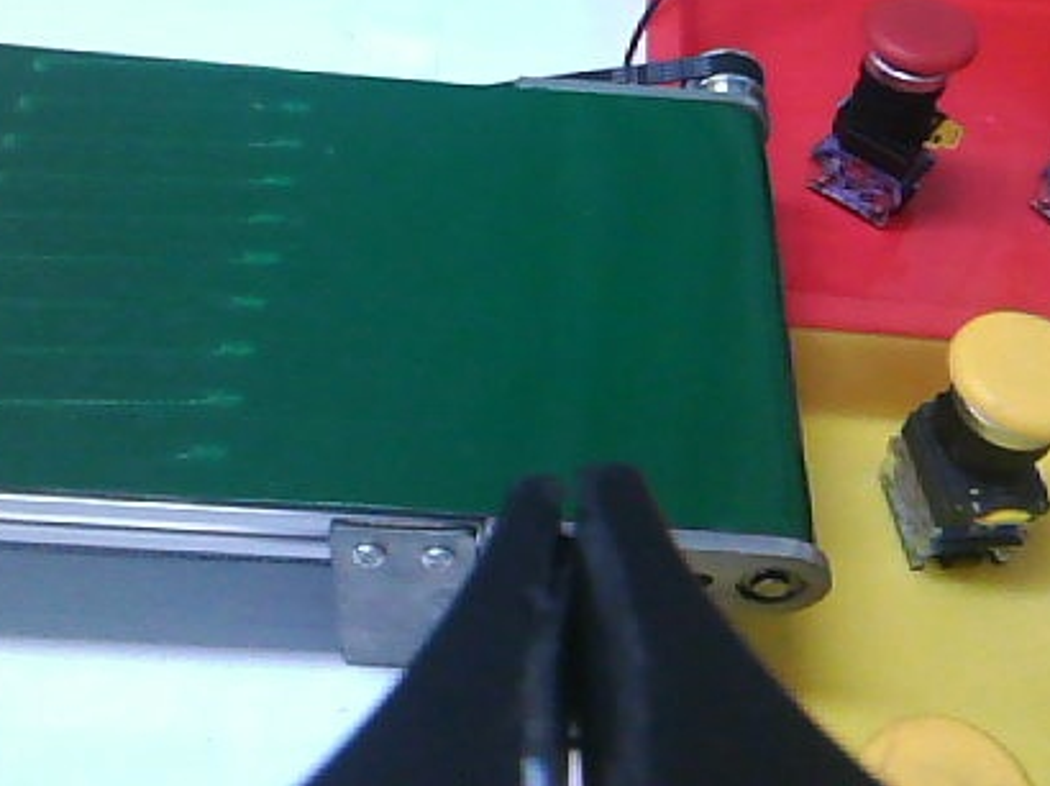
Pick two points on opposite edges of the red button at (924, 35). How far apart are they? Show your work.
Physical size ≈ 3.4 cm
Opposite edges: (869, 35), (977, 35)
Size in the image = 977 − 869 = 108 px
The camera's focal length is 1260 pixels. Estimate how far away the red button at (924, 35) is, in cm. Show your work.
Depth = focal length × physical size ÷ size in the image = 1260 × 3.4 ÷ 108 = 39.7 cm
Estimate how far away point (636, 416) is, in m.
0.307
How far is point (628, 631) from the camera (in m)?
0.085
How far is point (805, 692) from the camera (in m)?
0.333
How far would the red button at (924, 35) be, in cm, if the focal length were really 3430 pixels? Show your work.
Depth = focal length × physical size ÷ size in the image = 3430 × 3.4 ÷ 108 = 108.0 cm
